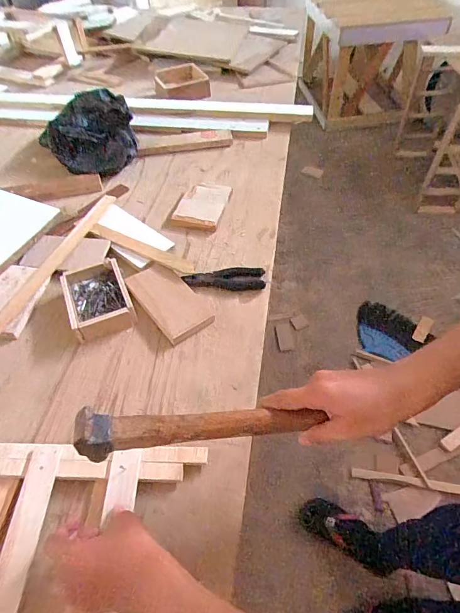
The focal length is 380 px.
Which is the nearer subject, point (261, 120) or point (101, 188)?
point (101, 188)

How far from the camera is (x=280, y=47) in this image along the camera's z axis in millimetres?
1481

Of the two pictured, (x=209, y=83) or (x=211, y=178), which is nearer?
(x=211, y=178)

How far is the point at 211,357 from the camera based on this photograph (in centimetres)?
58.6

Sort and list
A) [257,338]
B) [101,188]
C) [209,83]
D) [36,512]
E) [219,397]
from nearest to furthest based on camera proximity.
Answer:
[36,512] < [219,397] < [257,338] < [101,188] < [209,83]

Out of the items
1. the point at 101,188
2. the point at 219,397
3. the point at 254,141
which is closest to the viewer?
the point at 219,397

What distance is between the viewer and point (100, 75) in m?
1.288

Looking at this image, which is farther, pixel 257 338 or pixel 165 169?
pixel 165 169

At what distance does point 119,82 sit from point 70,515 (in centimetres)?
135.2

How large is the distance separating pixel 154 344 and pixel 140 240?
232mm

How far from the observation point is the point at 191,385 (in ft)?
1.833

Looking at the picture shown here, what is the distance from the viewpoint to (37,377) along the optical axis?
56.7 centimetres

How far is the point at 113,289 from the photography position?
0.635 m

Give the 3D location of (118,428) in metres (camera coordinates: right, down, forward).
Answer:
(-0.101, 0.110, 0.342)

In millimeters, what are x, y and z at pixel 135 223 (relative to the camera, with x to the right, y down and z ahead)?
(-191, -166, 759)

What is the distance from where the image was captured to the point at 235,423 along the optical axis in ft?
1.205

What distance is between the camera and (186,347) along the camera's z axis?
0.593 m

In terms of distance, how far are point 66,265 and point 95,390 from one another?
26.9 centimetres

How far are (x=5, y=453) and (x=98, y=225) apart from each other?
436mm

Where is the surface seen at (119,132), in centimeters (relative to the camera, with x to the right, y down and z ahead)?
(-26.8, -42.4, 91.6)

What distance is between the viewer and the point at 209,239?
0.750m

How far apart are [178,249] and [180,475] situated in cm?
40.2

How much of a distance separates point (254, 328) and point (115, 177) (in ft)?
1.754
